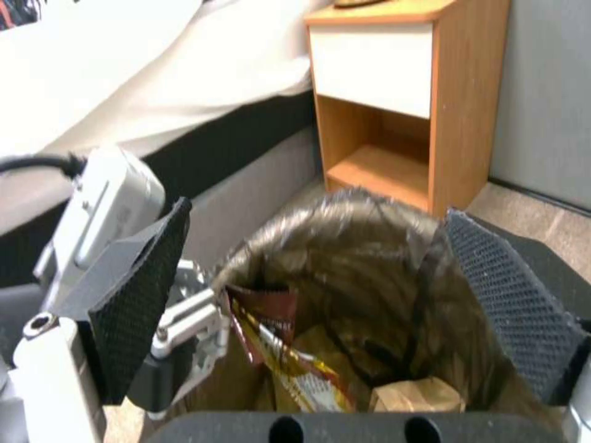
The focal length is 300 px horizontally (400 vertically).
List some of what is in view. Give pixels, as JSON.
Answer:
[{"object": "brown paper bag", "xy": [418, 394]}, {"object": "snack wrapper", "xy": [284, 357]}]

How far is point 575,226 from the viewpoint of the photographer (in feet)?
2.297

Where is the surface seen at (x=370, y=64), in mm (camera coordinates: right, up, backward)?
(172, 270, -680)

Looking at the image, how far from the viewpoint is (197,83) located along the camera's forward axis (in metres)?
0.711

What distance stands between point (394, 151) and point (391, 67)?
1.227ft

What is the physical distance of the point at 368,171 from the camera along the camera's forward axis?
0.944m

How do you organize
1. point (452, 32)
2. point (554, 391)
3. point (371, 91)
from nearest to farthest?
point (554, 391), point (452, 32), point (371, 91)

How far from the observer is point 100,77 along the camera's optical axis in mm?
584

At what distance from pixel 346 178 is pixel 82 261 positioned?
851mm

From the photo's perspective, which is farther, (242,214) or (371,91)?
(242,214)

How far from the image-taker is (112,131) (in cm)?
62.4

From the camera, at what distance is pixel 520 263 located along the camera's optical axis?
3.22 inches

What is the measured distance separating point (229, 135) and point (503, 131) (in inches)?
29.84

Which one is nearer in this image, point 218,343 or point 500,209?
point 218,343

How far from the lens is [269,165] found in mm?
935

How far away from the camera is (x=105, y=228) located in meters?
0.159

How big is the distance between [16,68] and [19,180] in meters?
0.150

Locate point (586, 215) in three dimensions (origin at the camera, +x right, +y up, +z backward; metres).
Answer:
(0.710, 0.012, -0.715)
